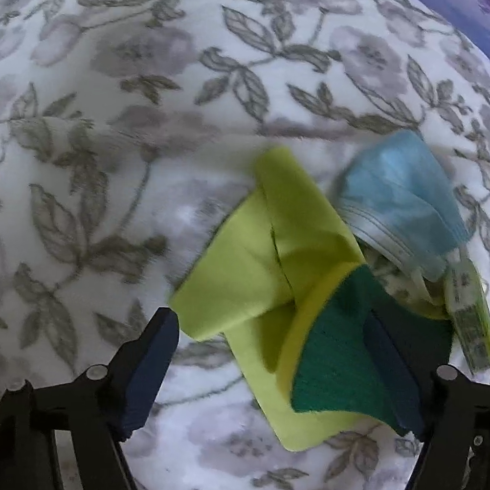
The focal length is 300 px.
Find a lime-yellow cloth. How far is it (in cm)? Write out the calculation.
Location: (284, 249)
Endpoints: (234, 354), (358, 245)
Span in the image = √((358 - 234)² + (354 - 245)²) = 165 px
Actual span ≈ 8.6 cm
Depth = focal length × actual span / span in the image = 300 × 8.6 / 165 = 15.6 cm
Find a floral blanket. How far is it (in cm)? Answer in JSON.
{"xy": [73, 137], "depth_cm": 13.6}
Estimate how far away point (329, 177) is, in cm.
16.8
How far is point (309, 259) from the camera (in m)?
0.156
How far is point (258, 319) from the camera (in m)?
0.152
